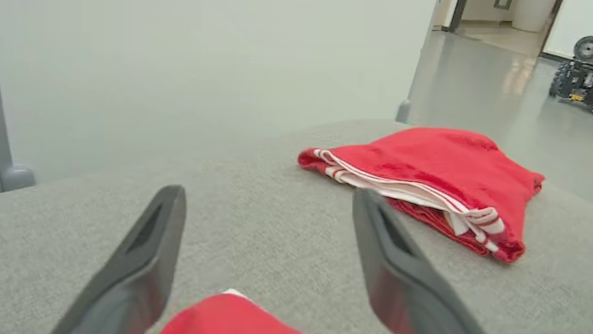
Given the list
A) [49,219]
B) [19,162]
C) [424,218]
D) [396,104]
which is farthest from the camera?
[396,104]

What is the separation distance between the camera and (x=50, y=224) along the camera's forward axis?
27.5 cm

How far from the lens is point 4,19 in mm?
484

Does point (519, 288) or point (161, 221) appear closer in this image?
point (161, 221)

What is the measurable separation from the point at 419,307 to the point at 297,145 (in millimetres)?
406

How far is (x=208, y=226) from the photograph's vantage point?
0.301 m

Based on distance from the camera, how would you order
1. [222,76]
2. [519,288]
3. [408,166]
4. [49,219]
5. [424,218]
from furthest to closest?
[222,76], [408,166], [424,218], [519,288], [49,219]

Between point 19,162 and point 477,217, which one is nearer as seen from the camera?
point 477,217

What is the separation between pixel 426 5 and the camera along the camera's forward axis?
1.068 meters

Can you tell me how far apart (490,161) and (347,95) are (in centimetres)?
59.7

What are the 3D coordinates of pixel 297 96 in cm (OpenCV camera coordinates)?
(0.2, -15.1, 90.5)

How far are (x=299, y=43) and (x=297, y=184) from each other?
52.6 cm

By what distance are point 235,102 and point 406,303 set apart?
744 millimetres

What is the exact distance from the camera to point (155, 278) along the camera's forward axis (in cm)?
7.8

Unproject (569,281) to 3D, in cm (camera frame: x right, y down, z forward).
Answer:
(20.5, 8.7, 32.8)

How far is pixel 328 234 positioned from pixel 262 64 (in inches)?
21.51

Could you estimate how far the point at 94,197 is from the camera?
317 mm

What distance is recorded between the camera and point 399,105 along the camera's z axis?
118.5 cm

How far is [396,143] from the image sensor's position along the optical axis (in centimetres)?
45.4

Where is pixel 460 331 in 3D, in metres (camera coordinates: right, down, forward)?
(0.027, 0.027, 0.070)

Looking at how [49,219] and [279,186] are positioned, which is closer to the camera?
[49,219]

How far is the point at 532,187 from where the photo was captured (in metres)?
0.437

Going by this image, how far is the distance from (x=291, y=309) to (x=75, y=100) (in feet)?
1.648
